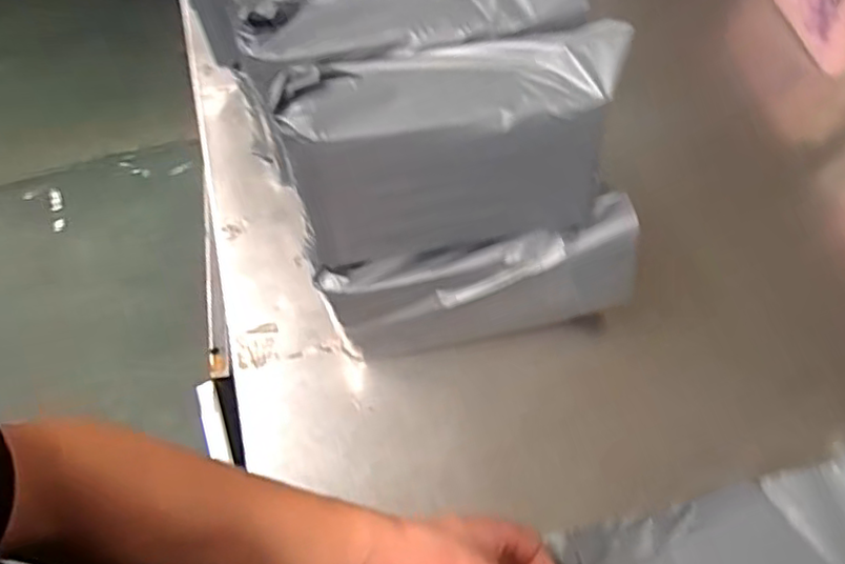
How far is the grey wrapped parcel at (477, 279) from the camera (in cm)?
60.8
